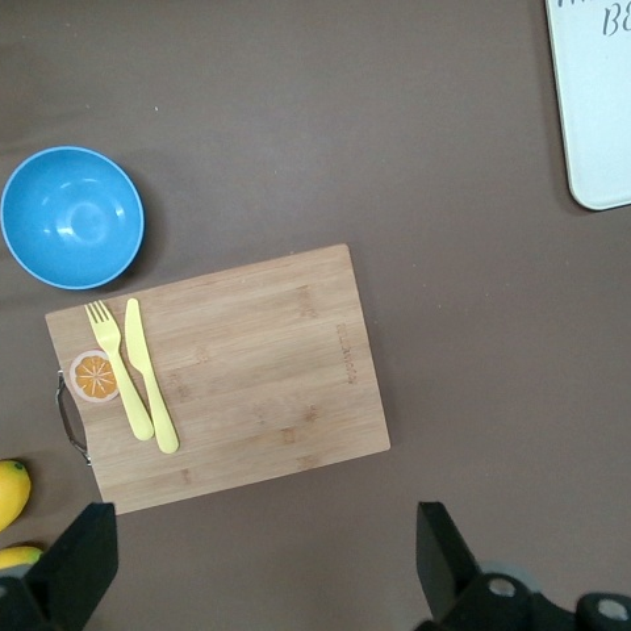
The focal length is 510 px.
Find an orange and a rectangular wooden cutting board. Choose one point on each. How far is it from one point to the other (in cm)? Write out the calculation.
Orange: pixel (92, 381), depth: about 54.6 cm
Rectangular wooden cutting board: pixel (262, 354), depth: about 55.6 cm
Gap in the image plane: about 18.4 cm
Depth gap = 55.6 - 54.6 = 1.0 cm
Total distance = sqrt(gap in the image plane^2 + depth gap^2) = sqrt(18.4^2 + 1.0^2) = 18.4 cm
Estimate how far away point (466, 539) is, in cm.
61.5
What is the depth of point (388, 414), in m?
0.588
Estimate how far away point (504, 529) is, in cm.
61.6
